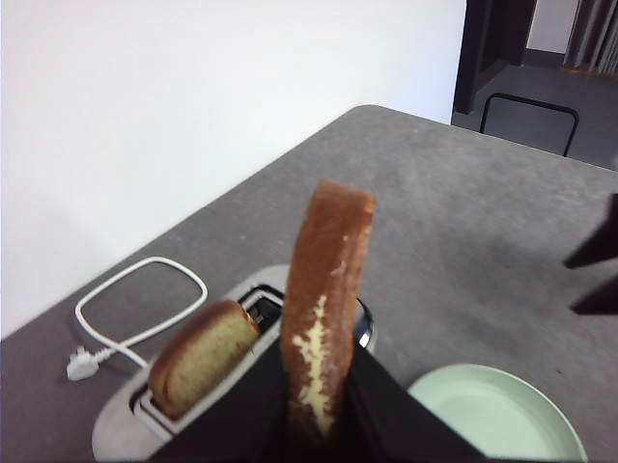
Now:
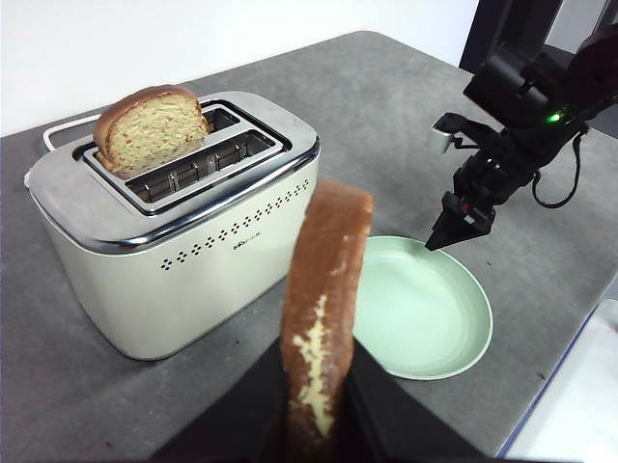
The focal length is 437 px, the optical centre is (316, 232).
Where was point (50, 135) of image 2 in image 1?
[84, 306]
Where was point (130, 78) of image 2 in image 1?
[150, 222]
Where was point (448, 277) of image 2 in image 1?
[523, 402]
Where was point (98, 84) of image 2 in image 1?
[120, 238]
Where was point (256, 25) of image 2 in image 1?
[259, 135]
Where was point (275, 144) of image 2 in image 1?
hidden
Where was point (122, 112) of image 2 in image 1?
[174, 358]
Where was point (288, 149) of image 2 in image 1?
hidden
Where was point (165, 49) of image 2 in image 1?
[178, 186]
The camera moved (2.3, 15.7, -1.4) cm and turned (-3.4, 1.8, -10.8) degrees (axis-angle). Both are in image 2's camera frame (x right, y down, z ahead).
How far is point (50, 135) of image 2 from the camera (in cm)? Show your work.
In image 1: (84, 306)
Lens distortion: small
Corrected for the turn = (84, 306) rotated by (3.4, -1.8, 10.8) degrees = (60, 234)
Shift in y = 234 − 135 = 99 px
Pixels from centre = 234 − 232 = 2 px
Depth = (focal length × move down − pixels from centre × move ahead) / shift = (437 × 15.7 − 2 × (-1.4)) / 99 = (6860.9 − (-2.8)) / 99 = 6863.7 / 99 = 69.3 cm
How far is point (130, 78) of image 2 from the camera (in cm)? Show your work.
In image 1: (150, 222)
Lens distortion: small
Corrected for the turn = (150, 222) rotated by (3.4, -1.8, 10.8) degrees = (141, 163)
Shift in y = 163 − 78 = 85 px
Pixels from centre = 163 − 232 = -69 px
Depth = (focal length × move down − pixels from centre × move ahead) / shift = (437 × 15.7 − (-69) × (-1.4)) / 85 = (6860.9 − 96.6) / 85 = 6764.3 / 85 = 79.6 cm
